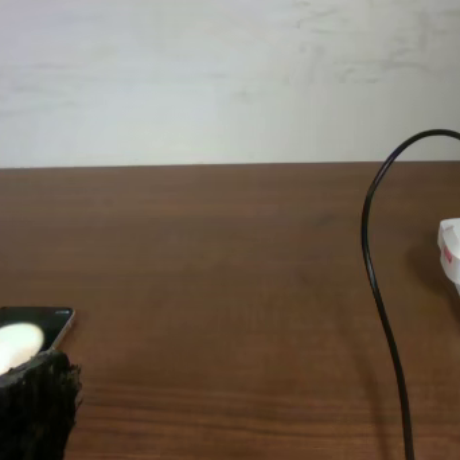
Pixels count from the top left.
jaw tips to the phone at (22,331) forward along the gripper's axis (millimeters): 201
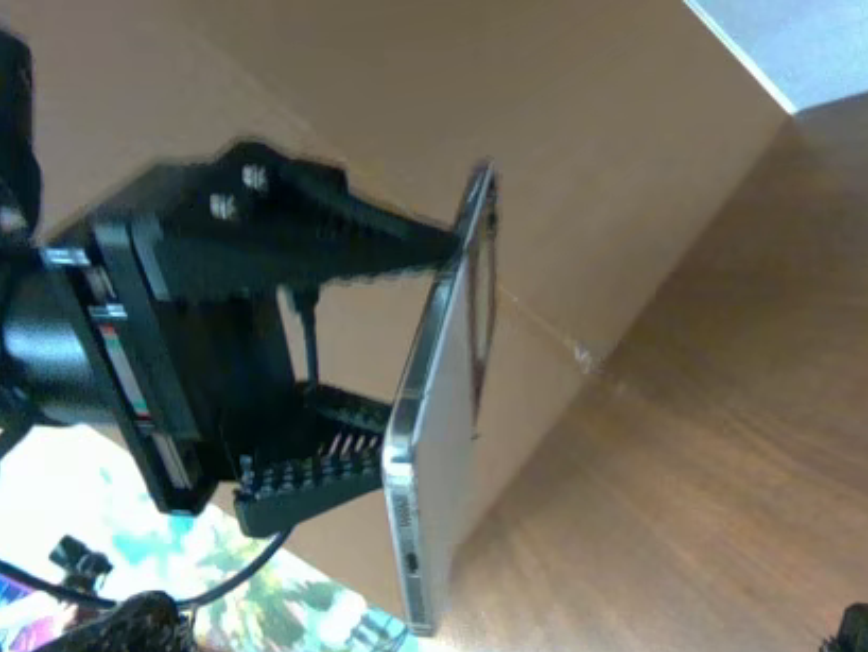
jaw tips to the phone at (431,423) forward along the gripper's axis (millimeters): 75
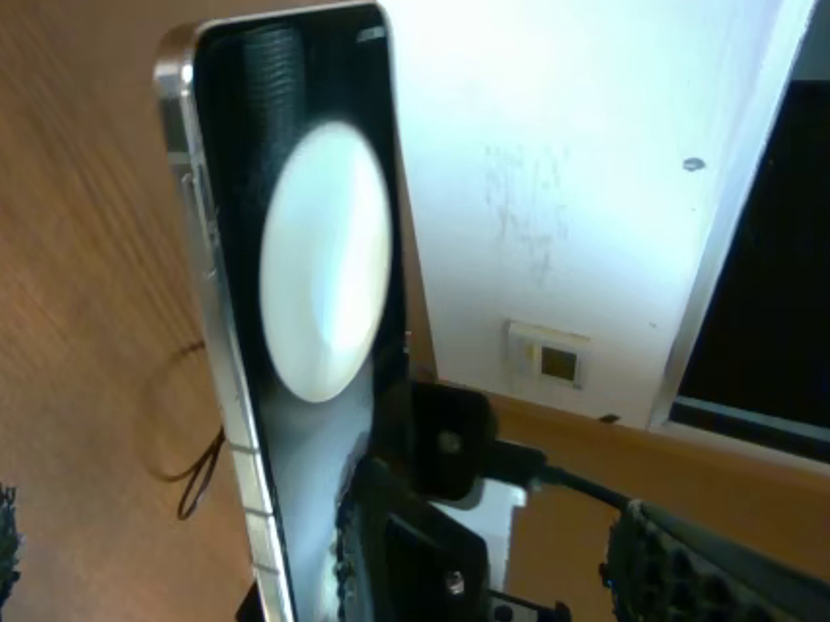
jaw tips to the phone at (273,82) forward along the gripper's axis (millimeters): 41
